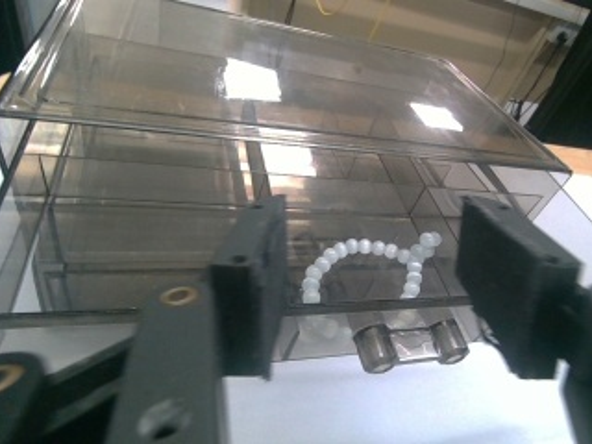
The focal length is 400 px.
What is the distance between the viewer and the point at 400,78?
0.738 feet

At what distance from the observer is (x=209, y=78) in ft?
0.553

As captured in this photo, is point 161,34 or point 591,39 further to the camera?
point 591,39

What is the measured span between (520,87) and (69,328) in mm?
2000

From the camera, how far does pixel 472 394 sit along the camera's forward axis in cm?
20.3

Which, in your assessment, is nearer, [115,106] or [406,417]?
[115,106]

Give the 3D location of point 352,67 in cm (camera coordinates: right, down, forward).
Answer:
(3.2, -8.5, 22.0)

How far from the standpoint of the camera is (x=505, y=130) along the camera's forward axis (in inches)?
7.95

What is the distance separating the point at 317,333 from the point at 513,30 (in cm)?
180.0

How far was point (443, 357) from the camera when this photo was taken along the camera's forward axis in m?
0.116

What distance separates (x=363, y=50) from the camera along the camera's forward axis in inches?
9.67

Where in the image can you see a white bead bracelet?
(367, 265)

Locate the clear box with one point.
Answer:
(221, 167)

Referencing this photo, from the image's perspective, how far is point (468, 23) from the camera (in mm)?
1446

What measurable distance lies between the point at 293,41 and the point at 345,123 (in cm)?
8.5

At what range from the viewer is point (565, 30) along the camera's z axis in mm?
1529

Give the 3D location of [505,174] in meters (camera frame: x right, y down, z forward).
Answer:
(0.103, -0.023, 0.188)

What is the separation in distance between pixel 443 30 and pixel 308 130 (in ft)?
5.133
